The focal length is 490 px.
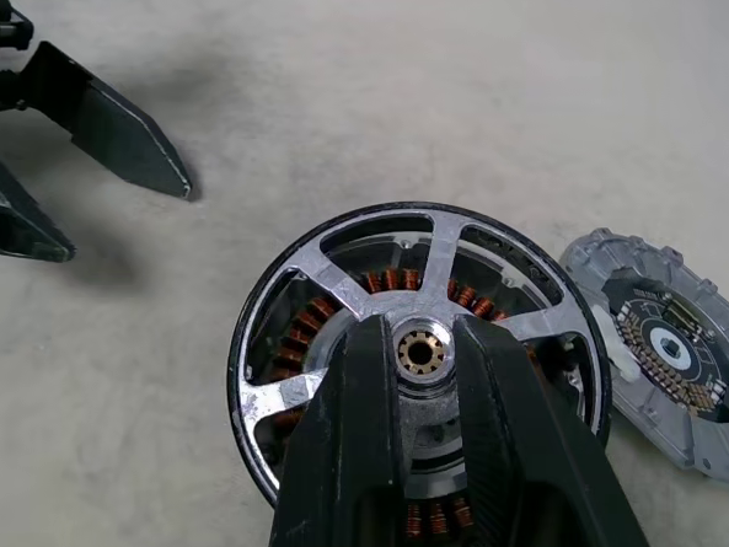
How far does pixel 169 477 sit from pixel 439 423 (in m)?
0.07

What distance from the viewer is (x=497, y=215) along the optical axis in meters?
0.19

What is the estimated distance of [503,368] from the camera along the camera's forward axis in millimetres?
75

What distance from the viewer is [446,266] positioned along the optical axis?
4.60 inches

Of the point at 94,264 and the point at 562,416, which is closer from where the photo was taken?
the point at 562,416

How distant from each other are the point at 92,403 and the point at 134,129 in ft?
0.31

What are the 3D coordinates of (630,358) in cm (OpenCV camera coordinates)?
(6.8, 2.2, 12.6)

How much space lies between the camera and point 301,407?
0.10m

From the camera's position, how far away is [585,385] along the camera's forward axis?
109mm

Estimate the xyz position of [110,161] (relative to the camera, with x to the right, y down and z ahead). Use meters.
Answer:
(-0.093, -0.041, 0.177)

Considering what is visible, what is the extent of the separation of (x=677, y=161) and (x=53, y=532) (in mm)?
260

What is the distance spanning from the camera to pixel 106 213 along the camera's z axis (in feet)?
0.55

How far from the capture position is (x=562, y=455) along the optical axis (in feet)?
0.20

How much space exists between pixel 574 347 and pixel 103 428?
11.9 cm

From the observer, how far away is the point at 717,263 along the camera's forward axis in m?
0.18

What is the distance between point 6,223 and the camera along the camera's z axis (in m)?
0.13

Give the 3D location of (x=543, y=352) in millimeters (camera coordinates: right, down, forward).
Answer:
(41, 18, 113)

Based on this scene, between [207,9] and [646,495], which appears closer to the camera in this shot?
[646,495]

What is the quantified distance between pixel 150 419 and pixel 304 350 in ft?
0.17

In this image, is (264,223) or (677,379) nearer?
(677,379)

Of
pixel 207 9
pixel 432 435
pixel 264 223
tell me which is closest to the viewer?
pixel 432 435

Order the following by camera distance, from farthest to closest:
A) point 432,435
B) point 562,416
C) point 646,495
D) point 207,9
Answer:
point 207,9 → point 646,495 → point 432,435 → point 562,416
